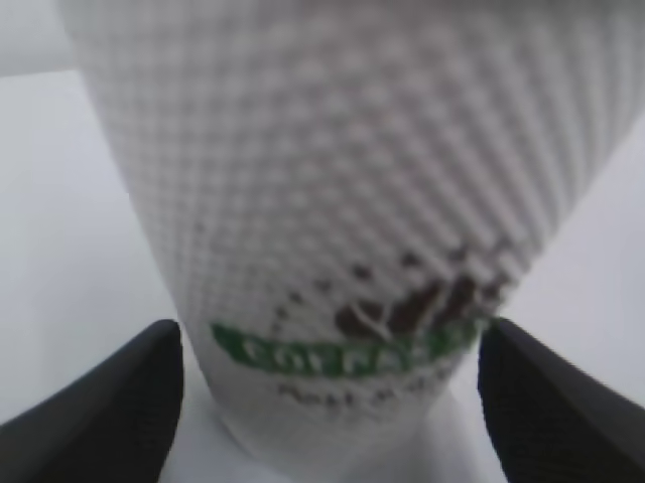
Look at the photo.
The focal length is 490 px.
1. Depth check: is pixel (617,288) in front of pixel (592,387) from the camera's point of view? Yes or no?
no
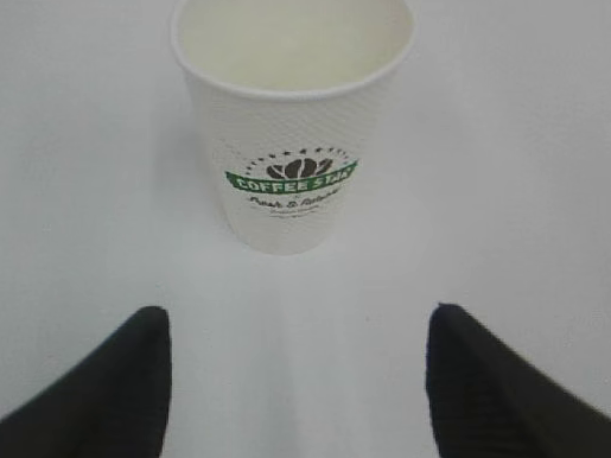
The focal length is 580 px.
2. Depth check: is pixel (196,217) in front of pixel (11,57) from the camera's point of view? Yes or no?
yes
